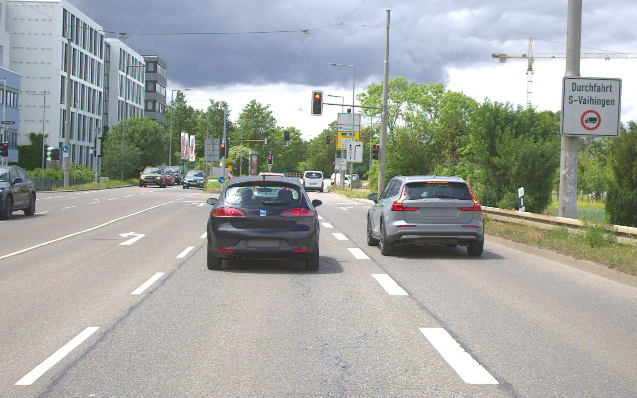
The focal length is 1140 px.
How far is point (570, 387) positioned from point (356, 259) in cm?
1191

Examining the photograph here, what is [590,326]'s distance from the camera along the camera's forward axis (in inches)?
456

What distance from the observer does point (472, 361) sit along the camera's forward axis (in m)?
9.35

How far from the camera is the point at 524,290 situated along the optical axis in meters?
15.2

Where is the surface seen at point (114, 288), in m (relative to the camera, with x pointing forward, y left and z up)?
(14.84, 2.64, -1.21)

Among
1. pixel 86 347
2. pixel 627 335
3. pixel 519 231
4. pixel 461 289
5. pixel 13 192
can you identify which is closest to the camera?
pixel 86 347

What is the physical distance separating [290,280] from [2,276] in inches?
161

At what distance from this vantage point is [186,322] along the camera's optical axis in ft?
37.6

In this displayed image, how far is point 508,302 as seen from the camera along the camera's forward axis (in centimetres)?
1377

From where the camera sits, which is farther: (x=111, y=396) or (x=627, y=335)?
(x=627, y=335)

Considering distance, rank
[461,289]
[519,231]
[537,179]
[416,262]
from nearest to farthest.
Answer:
1. [461,289]
2. [416,262]
3. [519,231]
4. [537,179]

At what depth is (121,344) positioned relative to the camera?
33.2 ft

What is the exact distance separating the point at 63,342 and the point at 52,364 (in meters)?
1.24

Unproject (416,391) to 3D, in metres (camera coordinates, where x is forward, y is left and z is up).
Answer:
(8.02, -0.71, -1.38)

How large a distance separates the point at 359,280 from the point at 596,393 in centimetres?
851

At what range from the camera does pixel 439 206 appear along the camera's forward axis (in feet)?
64.6

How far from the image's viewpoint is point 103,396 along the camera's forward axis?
25.6ft

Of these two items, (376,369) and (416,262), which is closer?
(376,369)

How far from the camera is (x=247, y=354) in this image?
9575mm

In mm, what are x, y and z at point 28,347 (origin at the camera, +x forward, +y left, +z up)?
(9857, 2502, -1318)

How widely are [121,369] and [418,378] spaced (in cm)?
228

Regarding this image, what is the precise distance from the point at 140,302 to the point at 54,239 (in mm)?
12309

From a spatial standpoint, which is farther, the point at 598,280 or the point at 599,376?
the point at 598,280
